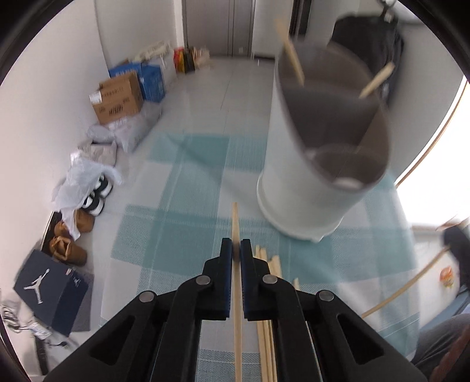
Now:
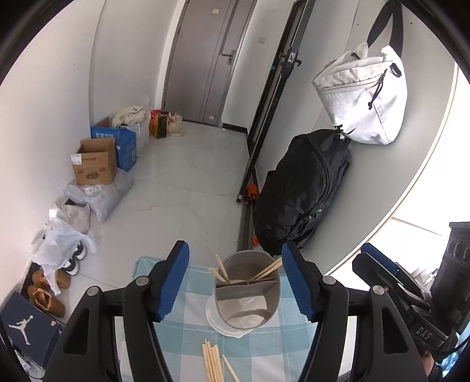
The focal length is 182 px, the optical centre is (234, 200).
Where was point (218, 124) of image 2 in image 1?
[250, 55]
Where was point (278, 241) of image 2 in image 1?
hidden
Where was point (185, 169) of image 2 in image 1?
[219, 94]
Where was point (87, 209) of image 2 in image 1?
[113, 146]
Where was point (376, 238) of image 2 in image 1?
[454, 123]
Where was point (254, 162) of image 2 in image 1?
hidden
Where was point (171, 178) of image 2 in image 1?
[205, 102]
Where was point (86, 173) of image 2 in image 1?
[109, 109]
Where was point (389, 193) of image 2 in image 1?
out of view
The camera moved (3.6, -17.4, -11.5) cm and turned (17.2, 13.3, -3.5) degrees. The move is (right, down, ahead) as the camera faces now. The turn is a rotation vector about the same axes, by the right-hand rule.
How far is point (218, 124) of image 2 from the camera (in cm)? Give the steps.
In image 1: (250, 55)
Lens distortion: too large to triangulate
Depth ≈ 233.6 cm
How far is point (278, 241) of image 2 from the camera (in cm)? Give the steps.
In image 1: hidden, so can't triangulate
Depth ≈ 59.8 cm
